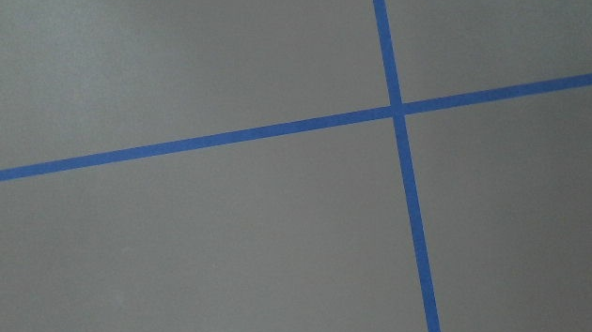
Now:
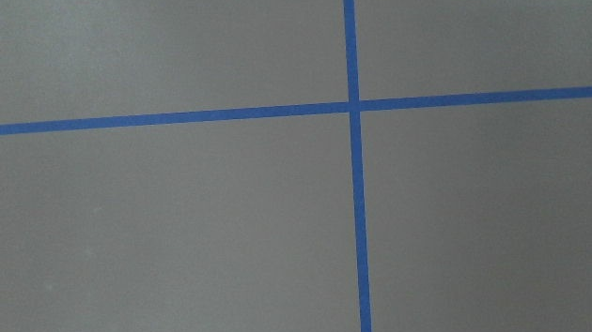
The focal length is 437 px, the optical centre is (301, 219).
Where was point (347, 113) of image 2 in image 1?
[390, 118]
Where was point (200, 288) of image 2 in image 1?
[247, 326]
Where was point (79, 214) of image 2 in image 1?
[106, 257]
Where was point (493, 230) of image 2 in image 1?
[567, 229]
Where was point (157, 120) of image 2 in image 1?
[184, 146]
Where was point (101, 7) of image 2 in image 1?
[114, 32]
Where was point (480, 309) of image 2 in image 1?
[564, 320]
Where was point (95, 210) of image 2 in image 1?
[123, 251]
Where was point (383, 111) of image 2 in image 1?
[430, 112]
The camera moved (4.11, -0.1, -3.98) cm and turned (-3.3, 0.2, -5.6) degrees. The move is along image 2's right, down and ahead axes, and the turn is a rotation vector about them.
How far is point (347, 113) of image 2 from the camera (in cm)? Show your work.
Match in image 1: (390, 118)
Lens distortion: small
With the camera's turn undone = (390, 118) rotated by (3.3, -0.2, 5.6) degrees = (400, 101)
Disparity in x = 400 − 347 = 53 px
Pixels from centre = 400 − 301 = 99 px
Depth = (focal length × move right − pixels from centre × move ahead) / disparity = (437 × 4.11 − 99 × (-3.98)) / 53 = (1796.07 − (-394.02)) / 53 = 2190.09 / 53 = 41.3 cm
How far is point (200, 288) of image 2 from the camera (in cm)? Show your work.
Match in image 1: (247, 326)
Lens distortion: small
With the camera's turn undone = (247, 326) rotated by (3.3, -0.2, 5.6) degrees = (237, 294)
Disparity in x = 237 − 200 = 37 px
Pixels from centre = 237 − 301 = -64 px
Depth = (focal length × move right − pixels from centre × move ahead) / disparity = (437 × 4.11 − (-64) × (-3.98)) / 37 = (1796.07 − 254.72) / 37 = 1541.35 / 37 = 41.7 cm
